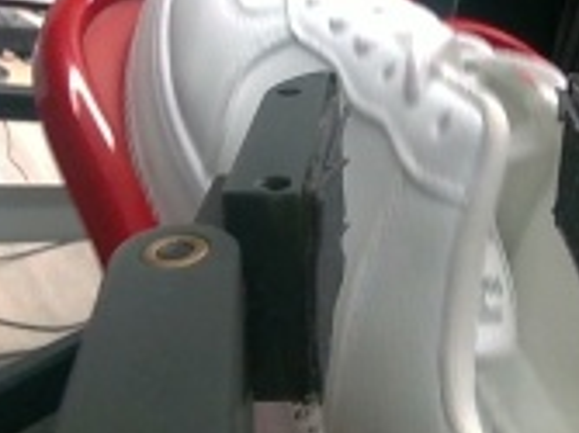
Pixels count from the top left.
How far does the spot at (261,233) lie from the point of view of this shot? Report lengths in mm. around 82 millimetres
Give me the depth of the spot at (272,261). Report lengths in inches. around 3.2 inches
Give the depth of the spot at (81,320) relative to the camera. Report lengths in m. around 2.072 metres
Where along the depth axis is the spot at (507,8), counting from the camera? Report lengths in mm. around 1449 millimetres
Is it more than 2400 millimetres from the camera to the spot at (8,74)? no
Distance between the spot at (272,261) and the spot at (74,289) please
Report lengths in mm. around 2195 millimetres
